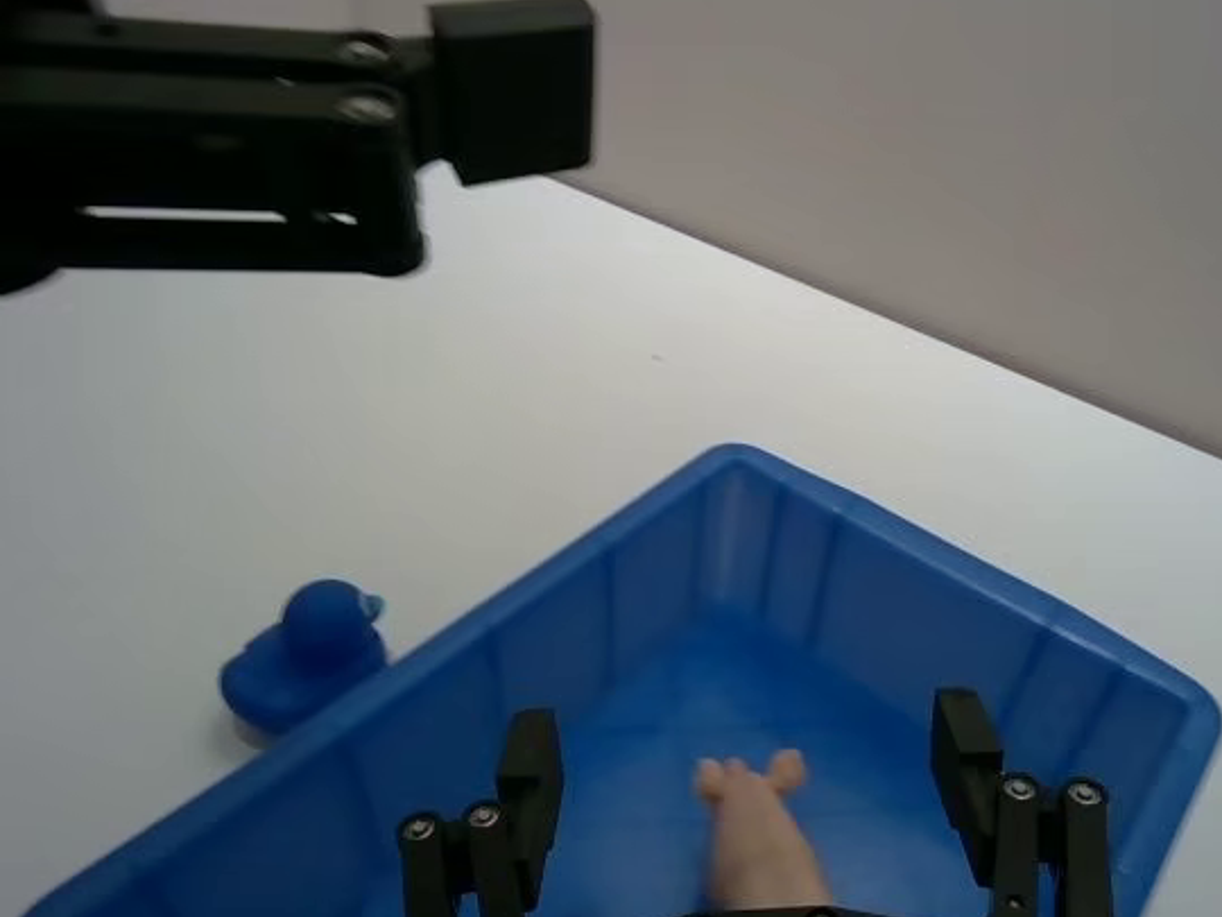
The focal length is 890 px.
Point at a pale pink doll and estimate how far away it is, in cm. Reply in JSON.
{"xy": [759, 832], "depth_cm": 22.6}
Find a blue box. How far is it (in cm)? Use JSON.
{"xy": [906, 598], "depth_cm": 29.3}
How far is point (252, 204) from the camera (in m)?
0.092
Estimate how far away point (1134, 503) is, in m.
0.430
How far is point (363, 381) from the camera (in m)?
0.456
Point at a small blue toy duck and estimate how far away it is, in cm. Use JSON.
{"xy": [306, 653], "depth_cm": 28.0}
